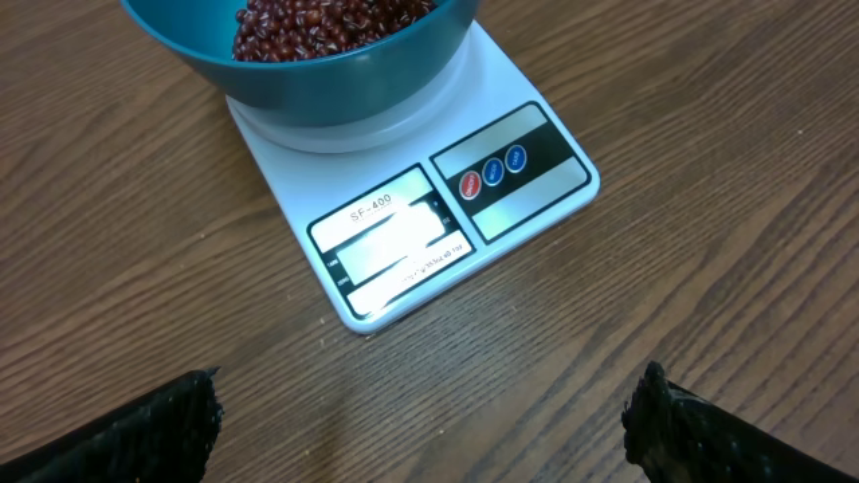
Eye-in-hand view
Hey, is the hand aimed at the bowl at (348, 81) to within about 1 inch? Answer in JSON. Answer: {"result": false}
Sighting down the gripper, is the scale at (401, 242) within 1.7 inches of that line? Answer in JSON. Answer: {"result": true}
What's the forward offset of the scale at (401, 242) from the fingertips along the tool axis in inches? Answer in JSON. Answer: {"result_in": 5.0}
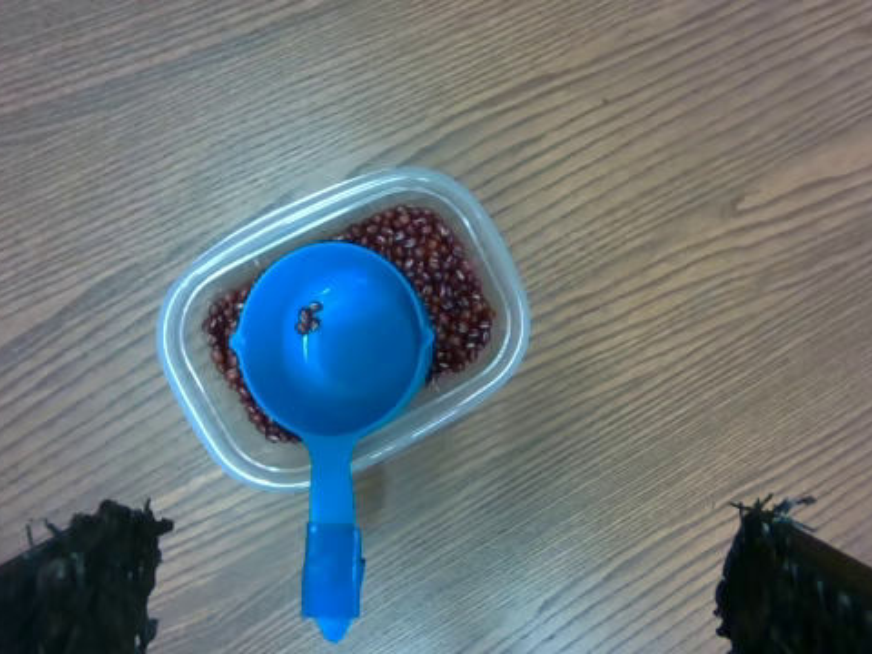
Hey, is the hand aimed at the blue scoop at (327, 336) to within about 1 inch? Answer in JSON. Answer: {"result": false}
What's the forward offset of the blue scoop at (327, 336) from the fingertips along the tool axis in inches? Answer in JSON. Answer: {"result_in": 7.3}
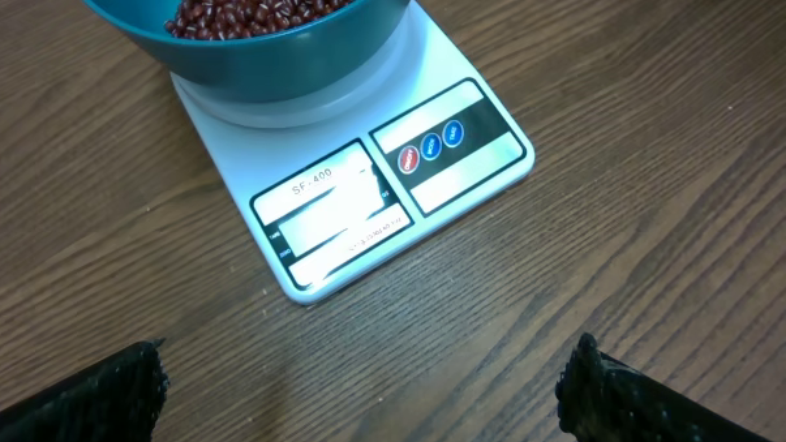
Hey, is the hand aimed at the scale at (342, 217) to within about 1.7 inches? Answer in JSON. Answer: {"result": true}
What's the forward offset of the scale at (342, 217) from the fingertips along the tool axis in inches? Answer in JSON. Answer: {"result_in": 4.9}
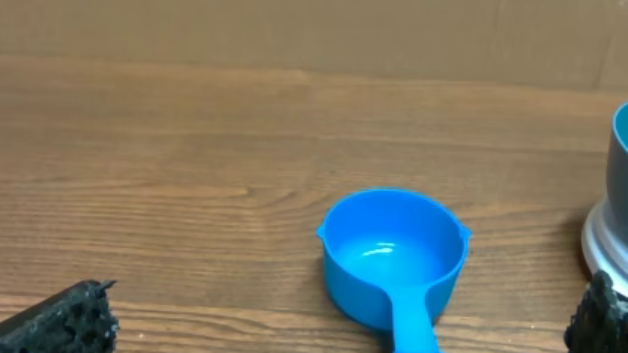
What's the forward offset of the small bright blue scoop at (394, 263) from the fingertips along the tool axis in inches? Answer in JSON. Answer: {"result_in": 7.4}
